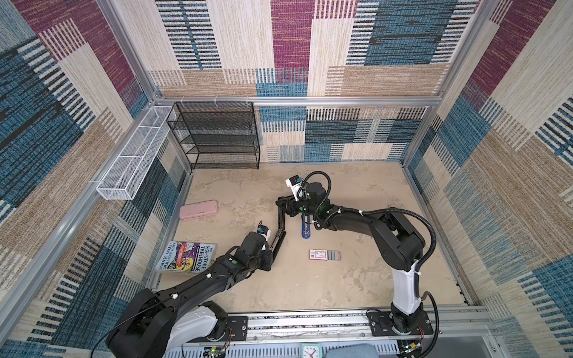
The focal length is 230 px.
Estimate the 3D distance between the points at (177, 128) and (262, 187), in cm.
49.3
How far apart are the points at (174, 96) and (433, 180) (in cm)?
121.7
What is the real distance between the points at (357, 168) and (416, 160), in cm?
30.9
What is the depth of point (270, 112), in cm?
104.3
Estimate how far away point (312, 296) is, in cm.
81.5
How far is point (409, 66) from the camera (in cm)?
89.5
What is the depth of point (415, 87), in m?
0.969
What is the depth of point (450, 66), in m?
0.891
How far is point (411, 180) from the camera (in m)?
1.237
